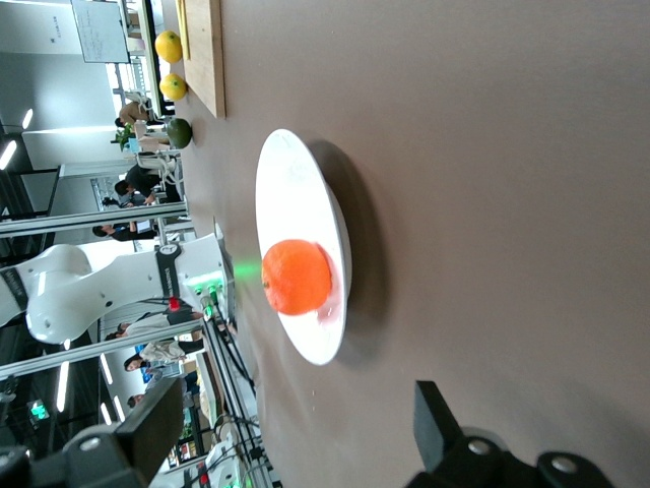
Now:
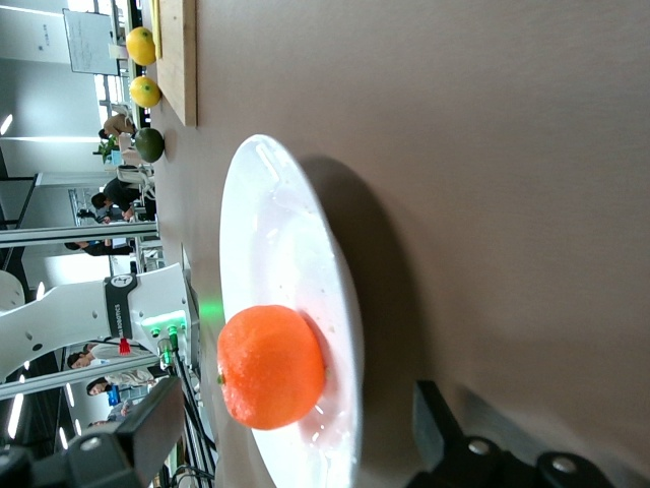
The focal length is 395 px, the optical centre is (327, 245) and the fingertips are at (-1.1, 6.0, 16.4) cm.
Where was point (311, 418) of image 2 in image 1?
[322, 310]
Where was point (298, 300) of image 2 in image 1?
[311, 236]
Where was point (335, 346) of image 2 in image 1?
[335, 260]
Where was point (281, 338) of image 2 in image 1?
[302, 256]
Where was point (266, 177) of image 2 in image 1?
[287, 156]
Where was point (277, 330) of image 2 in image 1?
[300, 251]
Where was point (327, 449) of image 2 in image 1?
[330, 327]
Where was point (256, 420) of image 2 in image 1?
[288, 308]
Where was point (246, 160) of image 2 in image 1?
[273, 145]
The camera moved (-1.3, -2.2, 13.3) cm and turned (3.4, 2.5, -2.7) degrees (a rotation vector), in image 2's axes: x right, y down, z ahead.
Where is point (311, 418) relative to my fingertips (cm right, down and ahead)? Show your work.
Same point in image 1: (322, 310)
Lens distortion: small
Without the rotation = (322, 310) rotated by (-3.4, -2.5, 2.7) degrees = (301, 334)
Parallax in y = 334 - 418 = -84 px
Pixels from centre = 334 - 245 = 89 px
Depth = (focal length · move down - pixels from centre · move ahead) / parallax = (395 · (-2.2) - 89 · 13.3) / (-84) = (-869 - 1183.7) / (-84) = -2052.7 / (-84) = 24.4 cm
Right of the camera = (x - centre x) · depth / focal length = (311 - 327) · 24.4 / 395 = -1.0 cm
Down from the camera = (y - centre y) · depth / focal length = (418 - 245) · 24.4 / 395 = 10.7 cm
From the fingertips = (right, down, depth) - fingertips = (-1.0, 10.7, 24.4) - (-1.1, 6.0, 16.4) = (0.1, 4.7, 8.0) cm
Would closing now pinch that exact spot? no
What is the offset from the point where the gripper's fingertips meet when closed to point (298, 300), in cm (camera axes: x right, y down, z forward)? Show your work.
Same point in image 1: (311, 236)
Lens distortion: small
Without the rotation = (311, 236) rotated by (-3.4, -2.5, 2.7) degrees = (294, 258)
Parallax in y = 258 - 300 = -42 px
Pixels from centre = 258 - 245 = 13 px
Depth = (focal length · move down - pixels from centre · move ahead) / parallax = (395 · (-2.2) - 13 · 13.3) / (-42) = (-869 - 172.9) / (-42) = -1041.9 / (-42) = 24.8 cm
Right of the camera = (x - centre x) · depth / focal length = (298 - 327) · 24.8 / 395 = -1.8 cm
Down from the camera = (y - centre y) · depth / focal length = (300 - 245) · 24.8 / 395 = 3.5 cm
From the fingertips = (right, down, depth) - fingertips = (-1.8, 3.5, 24.8) - (-1.1, 6.0, 16.4) = (-0.7, -2.5, 8.4) cm
Would closing now pinch that exact spot? no
